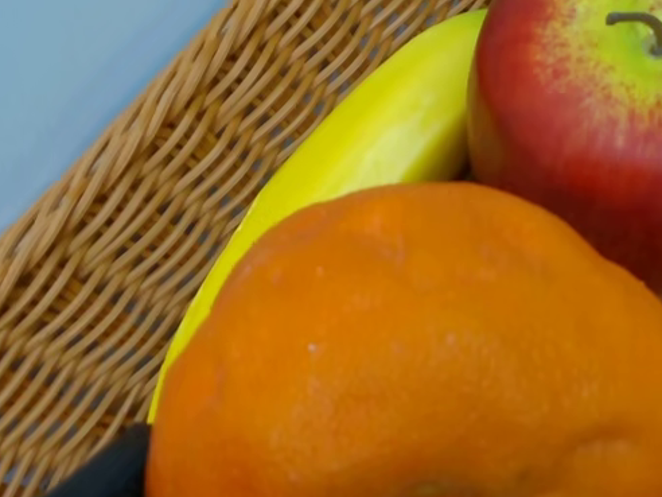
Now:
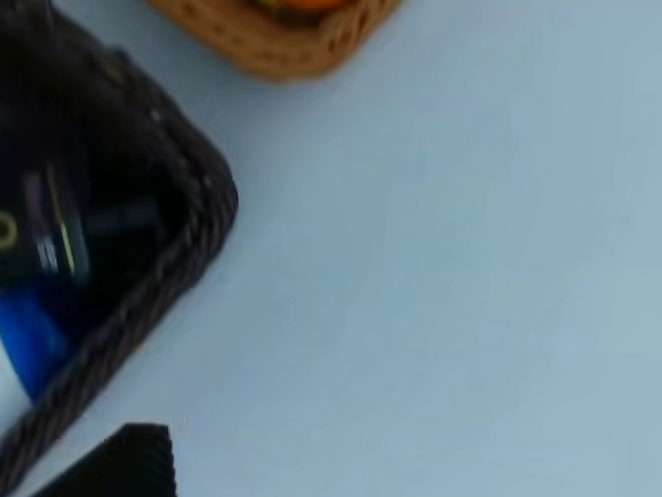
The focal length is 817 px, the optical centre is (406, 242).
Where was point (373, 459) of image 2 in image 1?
out of view
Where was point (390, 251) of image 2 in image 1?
out of view
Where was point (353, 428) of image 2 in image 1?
out of view
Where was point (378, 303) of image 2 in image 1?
out of view
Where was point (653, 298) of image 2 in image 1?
out of view
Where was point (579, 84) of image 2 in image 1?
out of view
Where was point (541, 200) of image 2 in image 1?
out of view
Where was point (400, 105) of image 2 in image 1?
out of view
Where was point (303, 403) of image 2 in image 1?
out of view
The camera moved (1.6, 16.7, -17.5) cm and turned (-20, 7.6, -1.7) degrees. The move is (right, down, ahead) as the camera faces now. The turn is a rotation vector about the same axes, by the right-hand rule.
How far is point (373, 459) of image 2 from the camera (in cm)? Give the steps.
In image 1: out of view, so can't triangulate
Depth by eye: about 38.2 cm
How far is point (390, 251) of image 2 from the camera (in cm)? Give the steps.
In image 1: out of view, so can't triangulate
Depth by eye: about 38.5 cm
